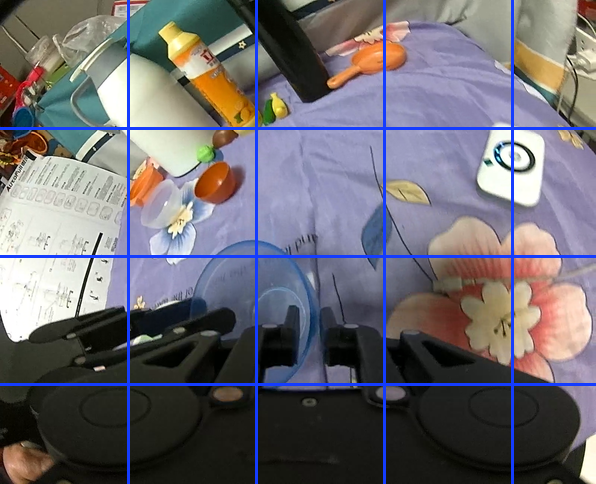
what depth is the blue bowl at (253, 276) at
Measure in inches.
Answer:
about 7.2 in
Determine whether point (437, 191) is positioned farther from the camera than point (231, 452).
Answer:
yes
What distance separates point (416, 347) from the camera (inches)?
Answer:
about 3.0 in
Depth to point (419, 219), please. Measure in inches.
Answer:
about 9.1 in
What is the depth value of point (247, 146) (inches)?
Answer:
about 16.7 in
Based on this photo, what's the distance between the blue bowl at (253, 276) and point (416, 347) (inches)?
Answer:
about 5.0 in
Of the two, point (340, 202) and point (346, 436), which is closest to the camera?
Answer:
point (346, 436)
